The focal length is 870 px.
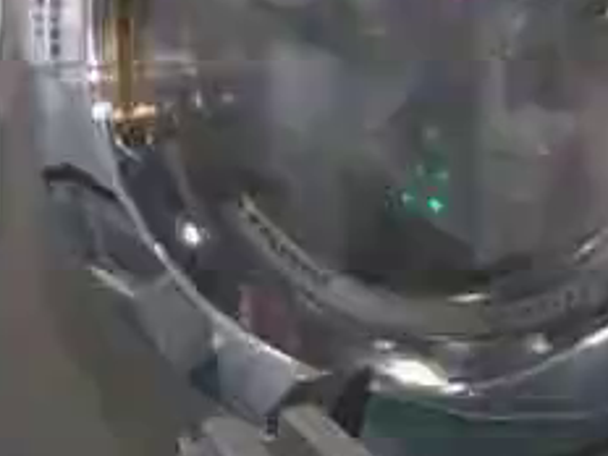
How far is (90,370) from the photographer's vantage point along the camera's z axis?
73.4cm

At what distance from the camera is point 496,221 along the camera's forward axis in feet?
1.984

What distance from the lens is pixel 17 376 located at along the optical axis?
2.536 ft

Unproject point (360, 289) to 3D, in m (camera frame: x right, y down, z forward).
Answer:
(0.044, 0.046, 0.661)

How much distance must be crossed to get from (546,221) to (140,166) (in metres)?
0.290

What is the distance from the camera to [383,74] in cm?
61.8

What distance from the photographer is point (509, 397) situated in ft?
1.899

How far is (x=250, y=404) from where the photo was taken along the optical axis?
0.626m

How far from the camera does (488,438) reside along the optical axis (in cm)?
58.9

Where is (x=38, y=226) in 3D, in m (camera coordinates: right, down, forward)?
(-0.199, -0.002, 0.735)

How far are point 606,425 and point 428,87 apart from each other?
0.262 m

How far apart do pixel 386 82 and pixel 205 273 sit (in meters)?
0.188

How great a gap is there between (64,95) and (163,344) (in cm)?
18.6

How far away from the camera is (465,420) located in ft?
1.950

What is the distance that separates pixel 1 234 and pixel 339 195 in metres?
0.284

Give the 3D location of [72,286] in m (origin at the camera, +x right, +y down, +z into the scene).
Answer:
(-0.172, 0.044, 0.728)

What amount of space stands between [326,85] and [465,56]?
108 mm

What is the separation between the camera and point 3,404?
0.784 meters
